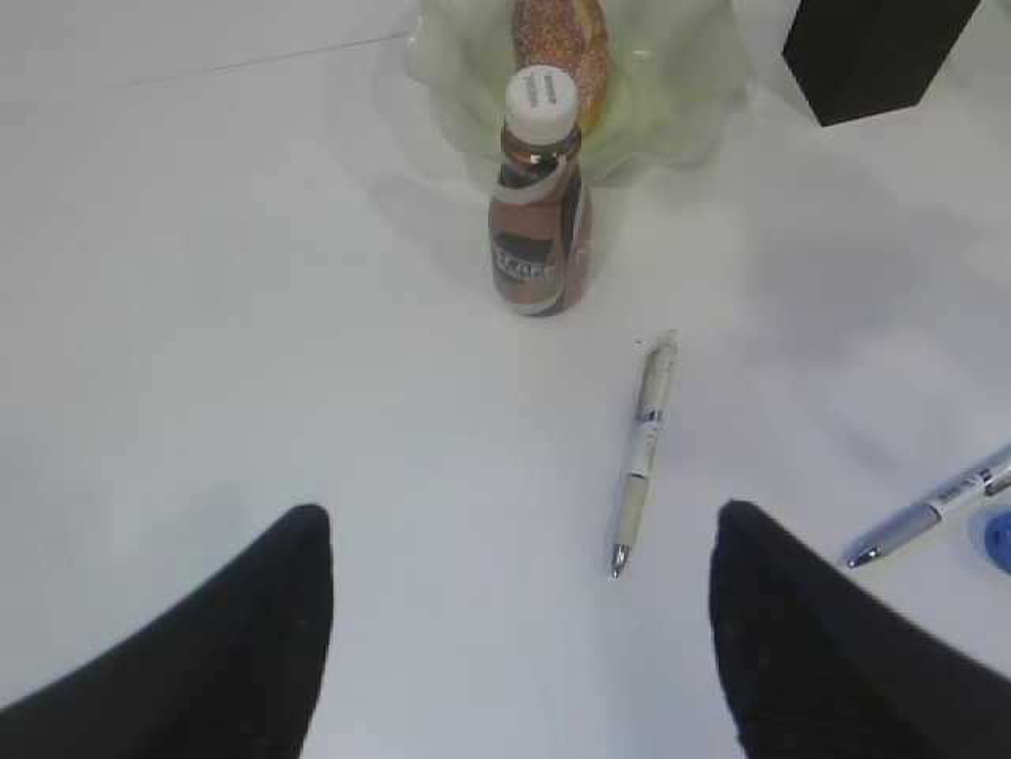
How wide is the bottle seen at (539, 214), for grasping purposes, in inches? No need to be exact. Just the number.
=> 2
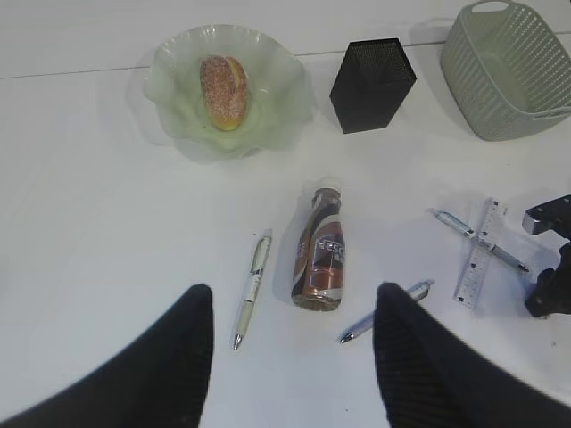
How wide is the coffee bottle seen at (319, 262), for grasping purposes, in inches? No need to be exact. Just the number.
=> 2
